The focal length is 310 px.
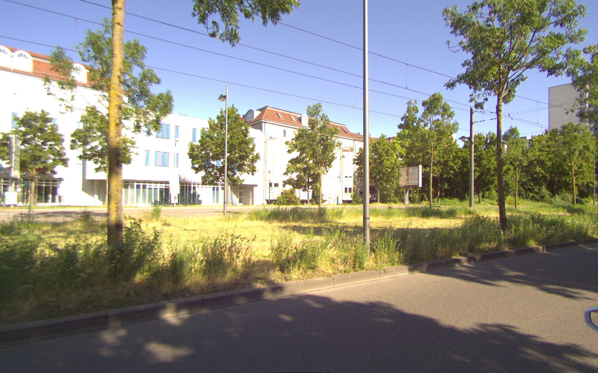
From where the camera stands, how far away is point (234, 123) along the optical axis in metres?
31.5

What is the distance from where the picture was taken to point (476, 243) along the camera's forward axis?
7.35m

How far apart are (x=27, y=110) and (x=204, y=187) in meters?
19.1

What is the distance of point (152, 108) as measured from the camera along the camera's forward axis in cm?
1355

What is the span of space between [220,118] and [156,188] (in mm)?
13309

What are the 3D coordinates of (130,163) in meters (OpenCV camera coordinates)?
(-19.44, -2.82, 34.81)

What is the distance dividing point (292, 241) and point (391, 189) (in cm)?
4046

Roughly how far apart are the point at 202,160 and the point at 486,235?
28.1 m

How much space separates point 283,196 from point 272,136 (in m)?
9.70

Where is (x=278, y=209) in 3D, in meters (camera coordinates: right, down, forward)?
(-1.16, 1.03, 15.46)

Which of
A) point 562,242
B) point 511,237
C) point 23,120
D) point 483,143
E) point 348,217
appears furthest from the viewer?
point 483,143

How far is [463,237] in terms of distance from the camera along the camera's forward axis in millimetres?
7666

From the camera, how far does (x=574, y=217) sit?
11149 millimetres

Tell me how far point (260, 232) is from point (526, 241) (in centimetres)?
757

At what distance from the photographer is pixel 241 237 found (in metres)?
8.67

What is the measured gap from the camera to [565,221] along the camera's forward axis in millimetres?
10317

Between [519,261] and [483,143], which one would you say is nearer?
[519,261]

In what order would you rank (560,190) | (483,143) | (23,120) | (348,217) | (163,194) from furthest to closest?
(560,190)
(483,143)
(163,194)
(23,120)
(348,217)

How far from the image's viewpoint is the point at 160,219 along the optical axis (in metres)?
12.8

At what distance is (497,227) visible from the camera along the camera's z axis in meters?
8.72

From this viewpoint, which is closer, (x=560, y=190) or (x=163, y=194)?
(x=163, y=194)

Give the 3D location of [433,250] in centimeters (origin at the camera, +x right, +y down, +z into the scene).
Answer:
(279, 125, 649)
